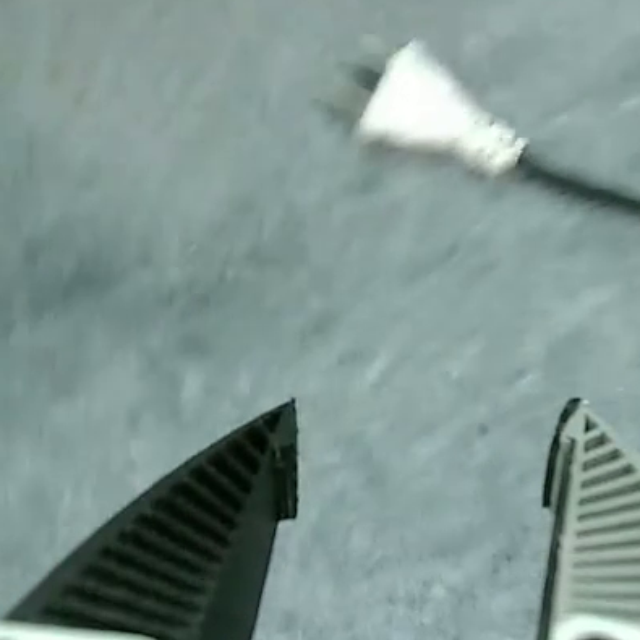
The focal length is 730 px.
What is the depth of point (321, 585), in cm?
20.5
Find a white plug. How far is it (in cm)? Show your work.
Pixel: (418, 109)
Edges: (380, 81), (478, 170)
Size in pixels = sqrt((478 - 380)^2 + (170 - 81)^2) = 132 px
True size ≈ 3.4 cm
Distance = focal length * true size / size in pixels = 730 * 3.4 / 132 = 18.8 cm
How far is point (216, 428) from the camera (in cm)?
20.9
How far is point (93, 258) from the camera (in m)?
0.213
